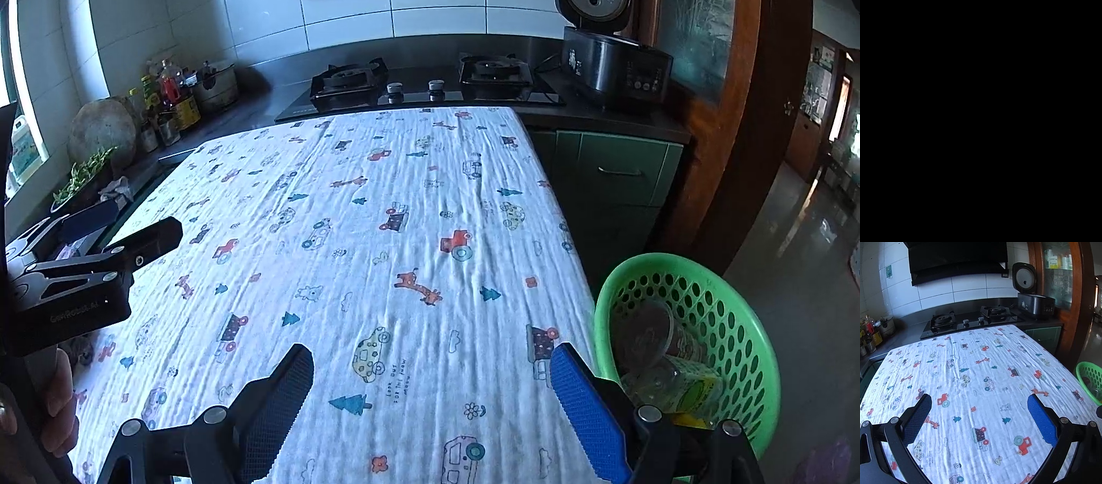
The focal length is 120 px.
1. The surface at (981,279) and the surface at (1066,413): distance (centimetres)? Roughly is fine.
118 cm
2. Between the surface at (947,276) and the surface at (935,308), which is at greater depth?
the surface at (935,308)
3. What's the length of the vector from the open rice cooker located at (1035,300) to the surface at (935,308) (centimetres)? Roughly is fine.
87 cm
